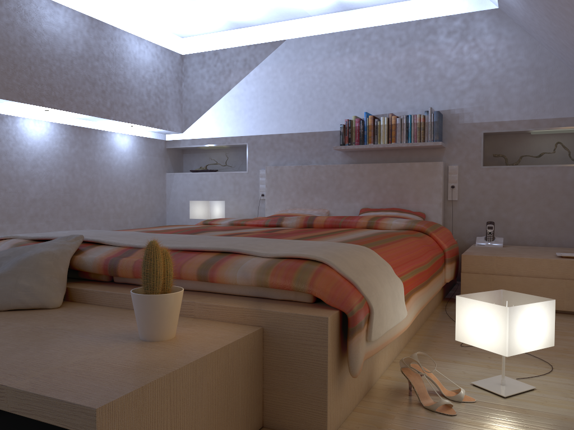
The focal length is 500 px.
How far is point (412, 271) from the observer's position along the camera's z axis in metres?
2.22

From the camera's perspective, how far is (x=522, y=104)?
153 inches

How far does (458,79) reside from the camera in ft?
13.4

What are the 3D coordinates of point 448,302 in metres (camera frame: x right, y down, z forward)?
(1.07, 0.58, 3.30)

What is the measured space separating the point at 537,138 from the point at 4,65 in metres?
4.14

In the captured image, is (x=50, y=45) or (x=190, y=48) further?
(x=190, y=48)

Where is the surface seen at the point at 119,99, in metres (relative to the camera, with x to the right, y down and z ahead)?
(-1.51, -1.04, 4.49)

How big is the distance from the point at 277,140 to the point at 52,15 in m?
2.15

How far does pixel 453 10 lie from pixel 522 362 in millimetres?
3071

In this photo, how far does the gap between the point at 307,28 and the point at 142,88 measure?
167cm

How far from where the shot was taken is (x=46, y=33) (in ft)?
12.4

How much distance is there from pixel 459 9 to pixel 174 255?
11.2 ft

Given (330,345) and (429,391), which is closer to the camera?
(330,345)

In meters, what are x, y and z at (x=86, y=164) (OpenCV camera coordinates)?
(-1.79, -0.45, 4.43)

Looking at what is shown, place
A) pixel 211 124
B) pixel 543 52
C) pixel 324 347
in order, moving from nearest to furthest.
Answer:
pixel 324 347 → pixel 543 52 → pixel 211 124

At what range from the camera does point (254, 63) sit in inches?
193

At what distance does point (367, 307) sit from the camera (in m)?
1.55

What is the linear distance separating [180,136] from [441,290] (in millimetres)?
3254

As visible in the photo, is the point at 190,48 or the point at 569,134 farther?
the point at 190,48

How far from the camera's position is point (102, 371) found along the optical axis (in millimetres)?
1107

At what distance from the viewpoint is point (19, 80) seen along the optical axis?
11.8 ft

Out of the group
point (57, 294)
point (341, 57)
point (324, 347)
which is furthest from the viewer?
point (341, 57)

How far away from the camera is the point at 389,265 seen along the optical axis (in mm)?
1987
